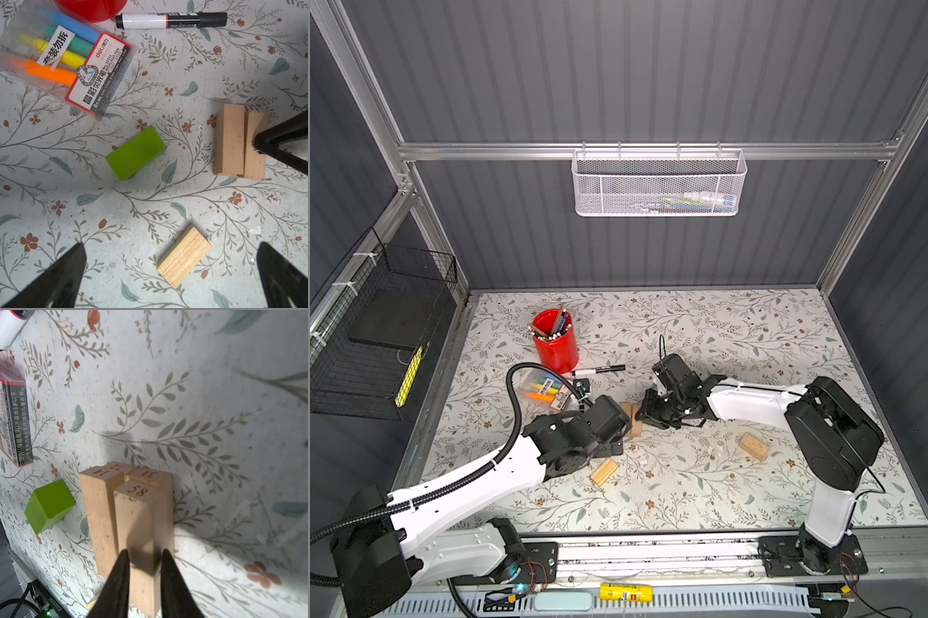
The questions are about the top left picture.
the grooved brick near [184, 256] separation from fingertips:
116 millimetres
